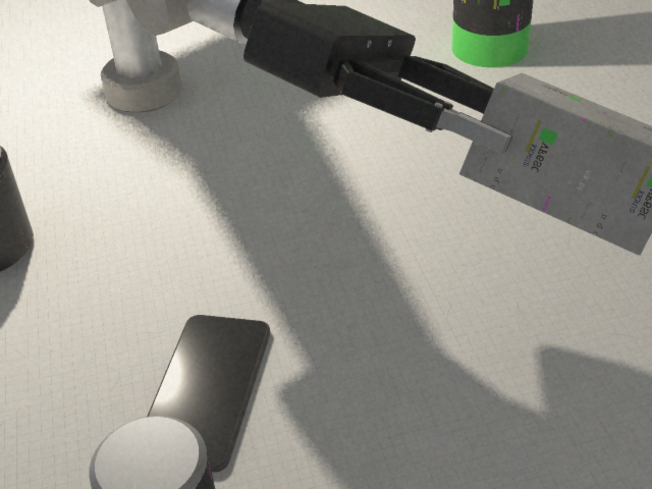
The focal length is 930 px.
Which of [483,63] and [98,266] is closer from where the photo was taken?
[98,266]

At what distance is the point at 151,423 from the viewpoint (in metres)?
0.539

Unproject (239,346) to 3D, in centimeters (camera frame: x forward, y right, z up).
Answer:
(73.7, -6.8, -8.1)

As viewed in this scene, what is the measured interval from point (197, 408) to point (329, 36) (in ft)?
0.949

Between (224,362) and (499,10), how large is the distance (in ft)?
1.701

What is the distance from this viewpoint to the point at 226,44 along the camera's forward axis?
44.33 inches

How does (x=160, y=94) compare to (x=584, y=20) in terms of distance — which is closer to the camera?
(x=160, y=94)

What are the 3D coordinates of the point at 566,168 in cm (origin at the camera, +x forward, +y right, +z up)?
(56.5, 14.6, 4.6)

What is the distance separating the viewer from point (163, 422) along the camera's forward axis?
539 mm

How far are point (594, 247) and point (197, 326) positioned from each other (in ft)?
1.150

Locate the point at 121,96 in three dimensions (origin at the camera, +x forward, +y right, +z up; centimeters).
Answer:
(100.5, -22.0, 15.9)

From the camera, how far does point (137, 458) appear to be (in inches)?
20.50

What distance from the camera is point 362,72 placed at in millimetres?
603

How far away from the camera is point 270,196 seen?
895mm

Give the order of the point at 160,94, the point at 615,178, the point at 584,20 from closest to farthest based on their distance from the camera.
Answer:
the point at 615,178 → the point at 160,94 → the point at 584,20

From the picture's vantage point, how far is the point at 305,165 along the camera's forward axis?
0.930m

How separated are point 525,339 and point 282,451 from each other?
214 millimetres

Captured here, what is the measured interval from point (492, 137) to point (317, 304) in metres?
0.267

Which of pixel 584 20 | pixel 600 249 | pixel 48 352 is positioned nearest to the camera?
pixel 48 352

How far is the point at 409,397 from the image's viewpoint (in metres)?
0.700

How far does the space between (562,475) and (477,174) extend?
22.0 centimetres

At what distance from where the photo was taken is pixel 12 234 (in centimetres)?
81.8

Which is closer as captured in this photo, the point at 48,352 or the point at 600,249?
the point at 48,352
